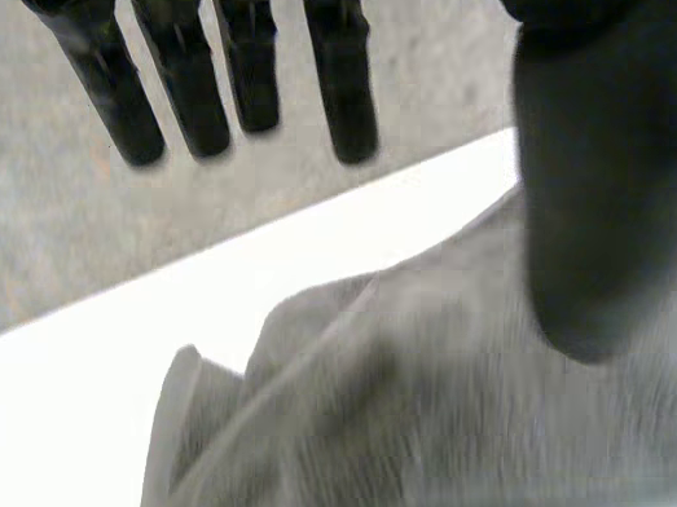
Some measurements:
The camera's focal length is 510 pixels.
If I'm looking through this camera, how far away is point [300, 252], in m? approx. 0.599 m
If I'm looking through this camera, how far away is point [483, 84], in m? approx. 0.774 m
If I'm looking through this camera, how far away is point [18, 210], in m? approx. 0.599 m
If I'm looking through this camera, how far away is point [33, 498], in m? approx. 0.353 m
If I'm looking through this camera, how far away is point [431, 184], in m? approx. 0.680 m
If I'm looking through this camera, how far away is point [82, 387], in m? approx. 0.465 m
